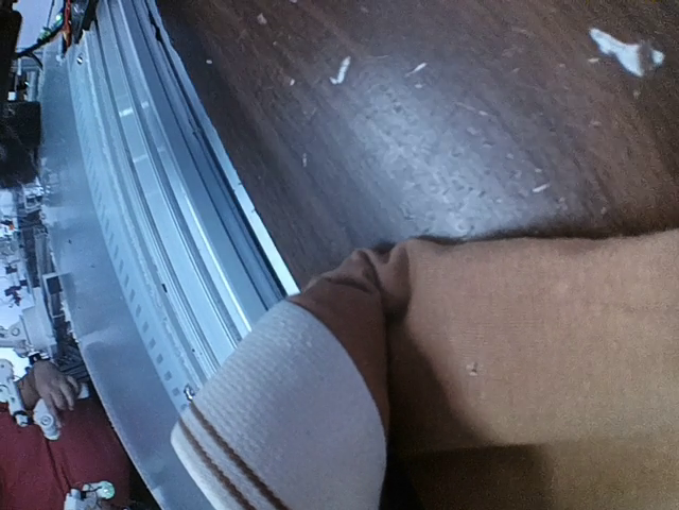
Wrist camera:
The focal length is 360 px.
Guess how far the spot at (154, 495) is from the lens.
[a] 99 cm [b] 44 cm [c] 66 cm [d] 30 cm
b
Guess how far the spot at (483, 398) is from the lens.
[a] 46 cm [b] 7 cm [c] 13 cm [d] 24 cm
b
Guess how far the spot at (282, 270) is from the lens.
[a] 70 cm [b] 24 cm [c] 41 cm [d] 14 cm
d
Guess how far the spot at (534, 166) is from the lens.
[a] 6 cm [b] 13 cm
a
